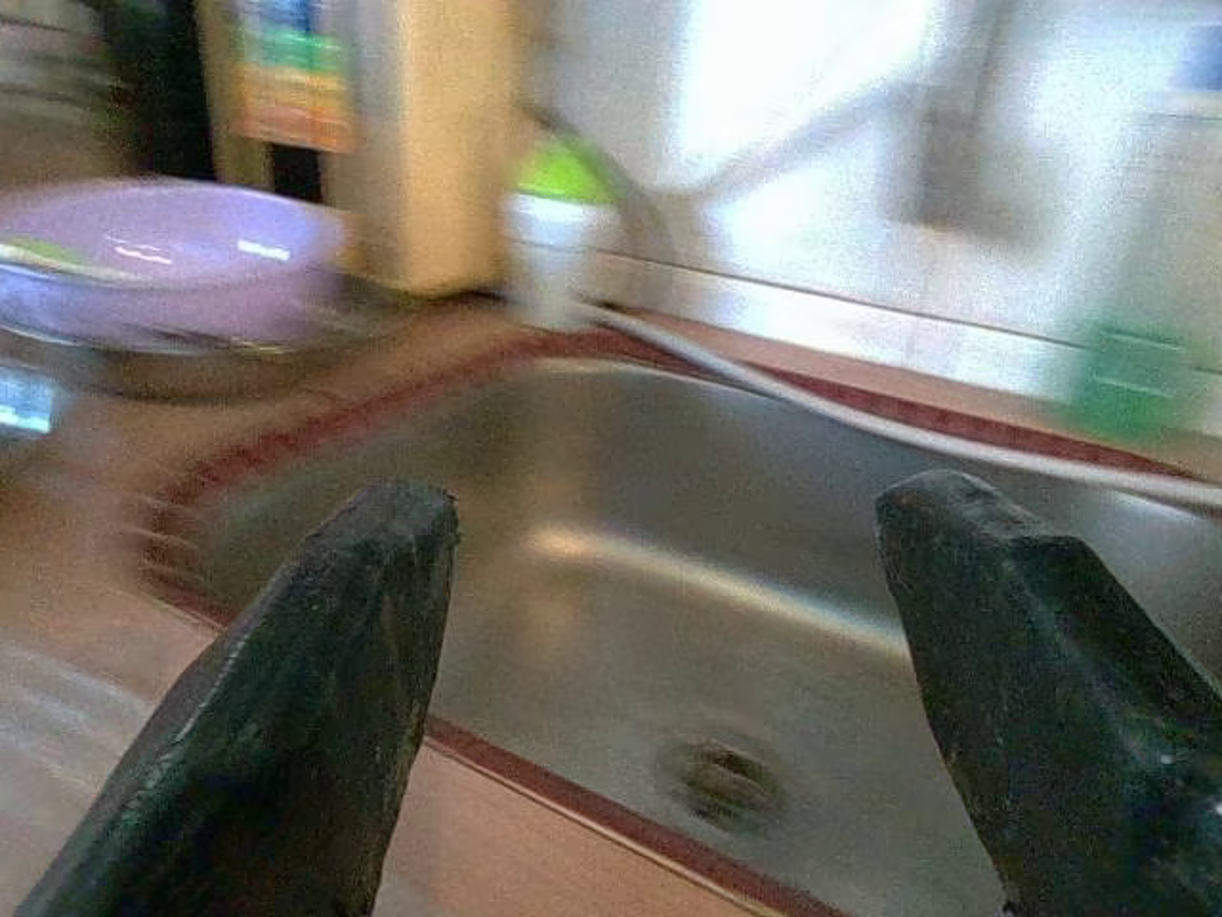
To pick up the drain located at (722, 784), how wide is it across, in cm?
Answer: About 6.3 cm, judging by the image.
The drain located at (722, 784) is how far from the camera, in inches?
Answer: Depth: 15.1 in.
